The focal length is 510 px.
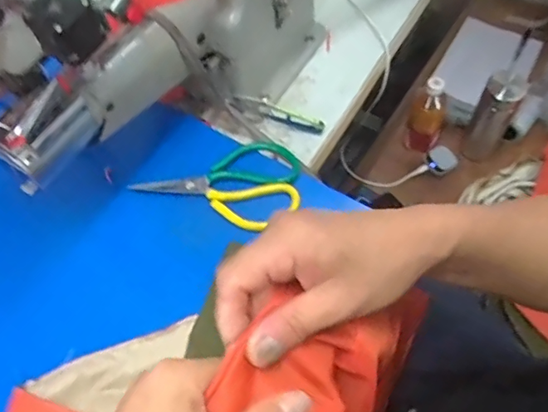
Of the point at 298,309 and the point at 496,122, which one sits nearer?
the point at 298,309

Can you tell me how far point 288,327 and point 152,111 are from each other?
18.15 inches

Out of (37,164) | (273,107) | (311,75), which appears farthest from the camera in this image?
(311,75)

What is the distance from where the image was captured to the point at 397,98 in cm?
161.0

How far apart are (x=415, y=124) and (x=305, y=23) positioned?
454 mm

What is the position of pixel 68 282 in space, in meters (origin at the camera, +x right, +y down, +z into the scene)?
(-0.254, 0.094, 0.636)

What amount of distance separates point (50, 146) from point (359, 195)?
2.358 feet

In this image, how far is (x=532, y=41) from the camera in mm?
1237

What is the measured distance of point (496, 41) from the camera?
49.75 inches

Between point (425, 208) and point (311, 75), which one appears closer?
point (425, 208)

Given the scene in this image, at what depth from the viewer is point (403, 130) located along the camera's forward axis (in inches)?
42.62

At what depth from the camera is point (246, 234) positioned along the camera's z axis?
56.7 centimetres

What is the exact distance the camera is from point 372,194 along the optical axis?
3.513 feet

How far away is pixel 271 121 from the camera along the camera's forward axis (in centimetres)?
65.0

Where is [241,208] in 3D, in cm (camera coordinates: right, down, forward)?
(-3.7, 0.3, 58.0)

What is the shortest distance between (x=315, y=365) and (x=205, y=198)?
0.318m

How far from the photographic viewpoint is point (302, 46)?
0.720 metres

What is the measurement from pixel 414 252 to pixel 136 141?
478 millimetres

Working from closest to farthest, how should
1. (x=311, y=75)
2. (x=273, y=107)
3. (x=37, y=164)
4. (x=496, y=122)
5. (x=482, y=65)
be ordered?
(x=37, y=164) → (x=273, y=107) → (x=311, y=75) → (x=496, y=122) → (x=482, y=65)

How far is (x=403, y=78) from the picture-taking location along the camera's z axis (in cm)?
162.0

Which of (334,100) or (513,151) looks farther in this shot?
(513,151)

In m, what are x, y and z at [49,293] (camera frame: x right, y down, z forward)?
(-0.279, 0.109, 0.637)

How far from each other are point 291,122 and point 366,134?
875 millimetres
